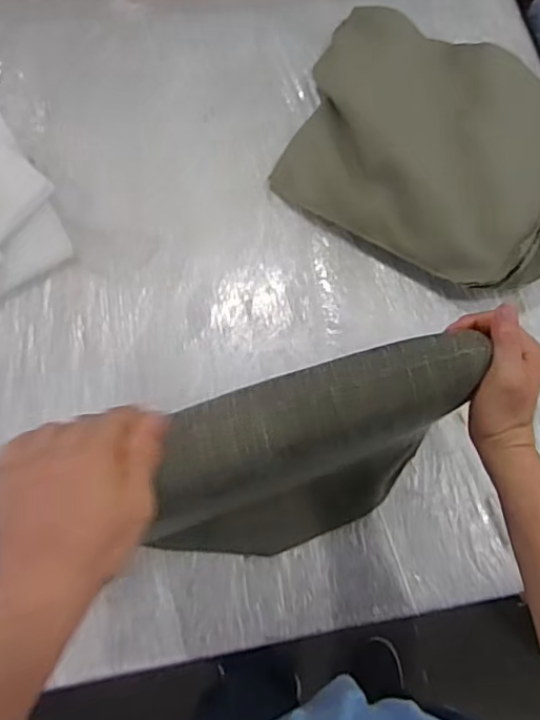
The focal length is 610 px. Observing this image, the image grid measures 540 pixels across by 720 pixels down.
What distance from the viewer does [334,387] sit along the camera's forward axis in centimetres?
46.6

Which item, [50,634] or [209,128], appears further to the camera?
[209,128]

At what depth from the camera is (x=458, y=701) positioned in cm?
129.1

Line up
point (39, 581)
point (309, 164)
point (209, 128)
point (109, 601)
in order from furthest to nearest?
point (209, 128) > point (309, 164) > point (109, 601) > point (39, 581)

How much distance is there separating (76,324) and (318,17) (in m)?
0.727

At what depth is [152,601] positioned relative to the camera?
2.690ft

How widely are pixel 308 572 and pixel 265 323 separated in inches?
13.50

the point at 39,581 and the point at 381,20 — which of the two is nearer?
the point at 39,581

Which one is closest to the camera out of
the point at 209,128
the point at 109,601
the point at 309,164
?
the point at 109,601

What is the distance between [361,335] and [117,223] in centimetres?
42.4

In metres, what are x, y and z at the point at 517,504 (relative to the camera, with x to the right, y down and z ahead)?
(0.201, 0.115, 0.487)

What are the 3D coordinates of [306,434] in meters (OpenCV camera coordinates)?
(0.029, 0.054, 0.468)

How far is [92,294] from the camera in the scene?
0.953 m

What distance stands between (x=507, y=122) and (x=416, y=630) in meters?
1.044

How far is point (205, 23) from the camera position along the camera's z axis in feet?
3.658

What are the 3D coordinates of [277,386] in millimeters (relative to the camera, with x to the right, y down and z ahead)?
(8, 18, 477)

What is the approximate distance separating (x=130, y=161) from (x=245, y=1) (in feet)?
1.410

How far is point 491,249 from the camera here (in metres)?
0.851

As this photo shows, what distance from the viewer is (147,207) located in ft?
3.238

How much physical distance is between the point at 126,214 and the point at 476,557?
715 mm

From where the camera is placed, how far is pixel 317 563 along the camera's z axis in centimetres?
80.7

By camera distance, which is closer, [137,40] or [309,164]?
[309,164]

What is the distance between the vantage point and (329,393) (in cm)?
46.6
